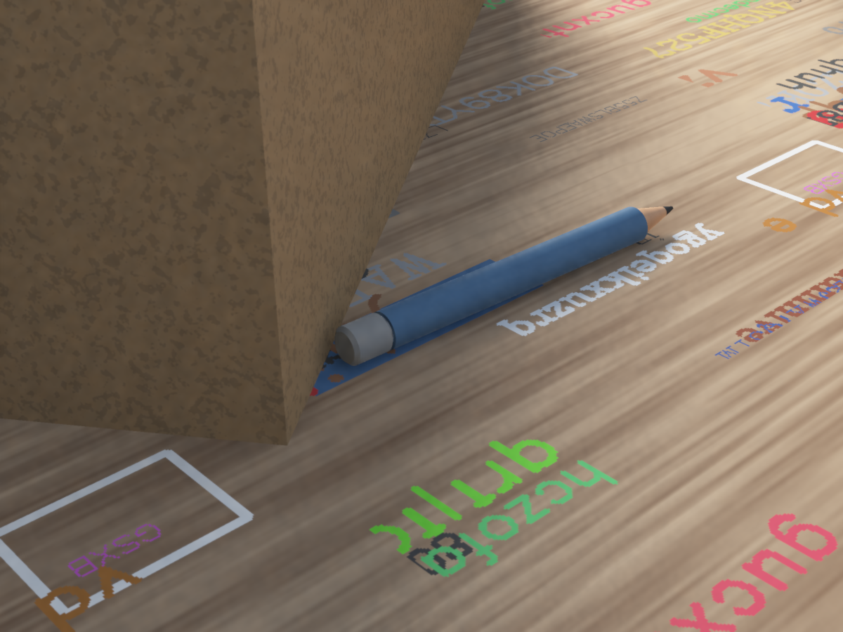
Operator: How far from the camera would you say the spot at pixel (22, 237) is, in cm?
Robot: 26.8
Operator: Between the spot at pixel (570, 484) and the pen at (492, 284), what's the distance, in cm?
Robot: 7.3
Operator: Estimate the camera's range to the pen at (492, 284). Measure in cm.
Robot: 32.7
